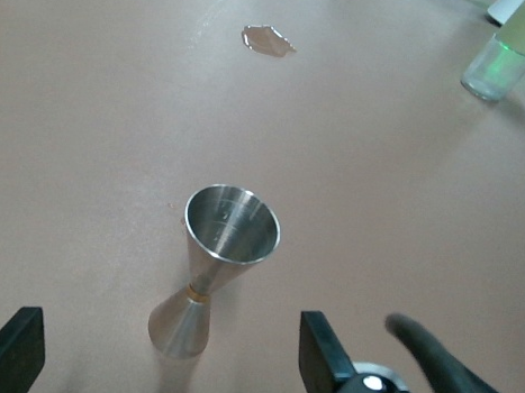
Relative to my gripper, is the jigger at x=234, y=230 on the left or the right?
From the hand's current position, the jigger at x=234, y=230 is to the right.
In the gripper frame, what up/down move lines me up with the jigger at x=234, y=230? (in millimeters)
The up/down offset of the jigger at x=234, y=230 from the tool axis, in the gripper's own frame, is 23 mm up.
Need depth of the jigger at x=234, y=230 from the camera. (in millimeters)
From where the picture was taken, the jigger at x=234, y=230 is about 229 mm away.
